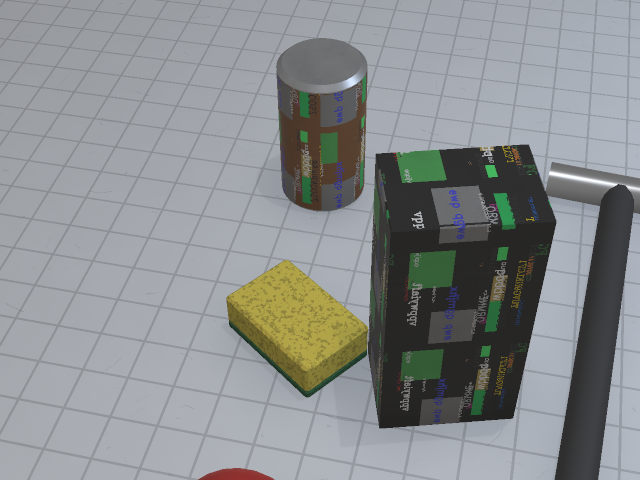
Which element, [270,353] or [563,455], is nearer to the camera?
[563,455]

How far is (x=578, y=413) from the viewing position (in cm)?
61.8

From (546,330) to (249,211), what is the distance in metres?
0.246

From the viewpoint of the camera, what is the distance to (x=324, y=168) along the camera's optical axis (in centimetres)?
74.6

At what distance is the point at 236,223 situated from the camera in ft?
2.542

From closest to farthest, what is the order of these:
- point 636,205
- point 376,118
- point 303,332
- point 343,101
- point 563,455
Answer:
point 563,455, point 303,332, point 343,101, point 636,205, point 376,118

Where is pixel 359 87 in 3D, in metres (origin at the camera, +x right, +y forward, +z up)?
(0.028, 0.710, 0.109)

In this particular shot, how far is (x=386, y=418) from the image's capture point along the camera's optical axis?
0.632m

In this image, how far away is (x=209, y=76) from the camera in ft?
2.989

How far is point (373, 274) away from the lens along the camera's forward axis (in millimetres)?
612

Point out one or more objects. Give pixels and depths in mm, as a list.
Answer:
- sponge (297,327): 660 mm
- can (322,123): 716 mm

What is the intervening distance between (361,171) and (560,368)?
0.709 ft

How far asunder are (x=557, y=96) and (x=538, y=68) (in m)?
0.044

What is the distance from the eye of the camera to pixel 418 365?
59.5 cm

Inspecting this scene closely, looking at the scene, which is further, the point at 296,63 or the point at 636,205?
the point at 636,205

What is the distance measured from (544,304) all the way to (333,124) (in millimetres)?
199

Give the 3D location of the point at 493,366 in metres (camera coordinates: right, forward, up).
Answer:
(0.105, 0.602, -0.076)

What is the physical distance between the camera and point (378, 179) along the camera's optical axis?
0.552 m
